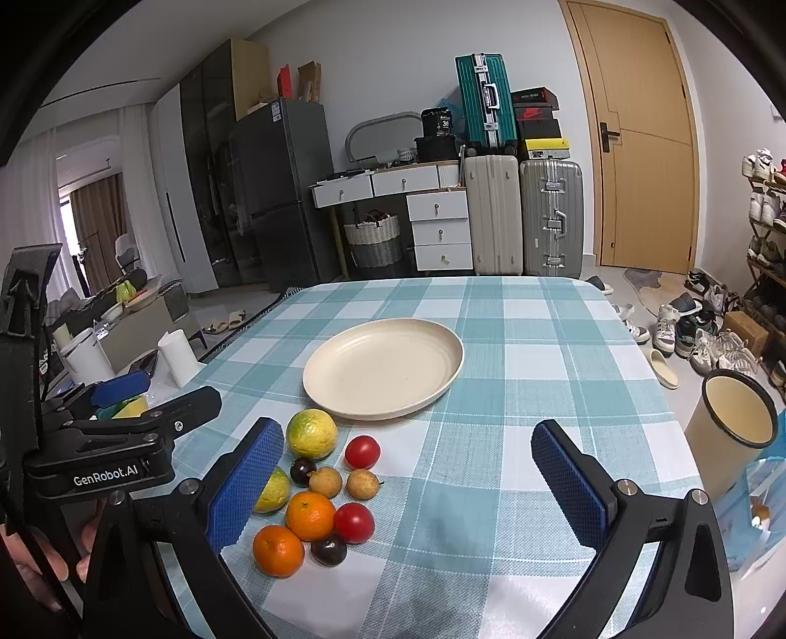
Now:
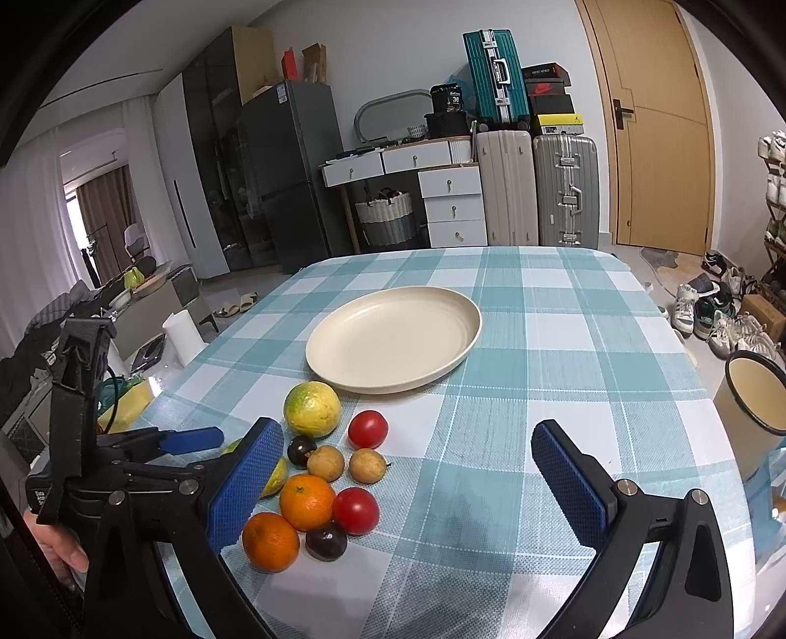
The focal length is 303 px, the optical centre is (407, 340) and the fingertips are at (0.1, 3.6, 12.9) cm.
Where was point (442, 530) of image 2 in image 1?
[429, 539]
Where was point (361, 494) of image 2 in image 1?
[359, 509]
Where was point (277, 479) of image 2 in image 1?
[283, 496]
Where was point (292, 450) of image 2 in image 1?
[294, 471]
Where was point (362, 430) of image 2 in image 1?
[358, 453]
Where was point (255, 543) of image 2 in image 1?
[265, 552]
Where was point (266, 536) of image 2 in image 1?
[275, 545]
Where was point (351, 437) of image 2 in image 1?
[348, 459]
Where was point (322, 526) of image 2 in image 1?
[324, 537]
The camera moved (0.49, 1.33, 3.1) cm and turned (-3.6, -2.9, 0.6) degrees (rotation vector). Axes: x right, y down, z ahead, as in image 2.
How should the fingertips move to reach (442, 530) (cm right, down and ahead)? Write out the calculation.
In image 1: (429, 539)
Lens distortion: too large to triangulate
Estimated depth ≈ 16.1 cm
Right of the camera ≈ 2.2 cm
Down from the camera ≈ 11.9 cm
Offset = (right, down, depth) - fingertips = (2.2, 11.9, 16.1) - (0.1, 3.6, 12.9) = (2.1, 8.3, 3.2) cm
Between the fingers? no
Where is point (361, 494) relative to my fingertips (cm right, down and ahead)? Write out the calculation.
In image 1: (359, 509)
Lens distortion: too large to triangulate
Estimated depth ≈ 16.6 cm
Right of the camera ≈ -2.8 cm
Down from the camera ≈ 9.4 cm
Offset = (right, down, depth) - fingertips = (-2.8, 9.4, 16.6) - (0.1, 3.6, 12.9) = (-2.9, 5.8, 3.7) cm
Between the fingers? no
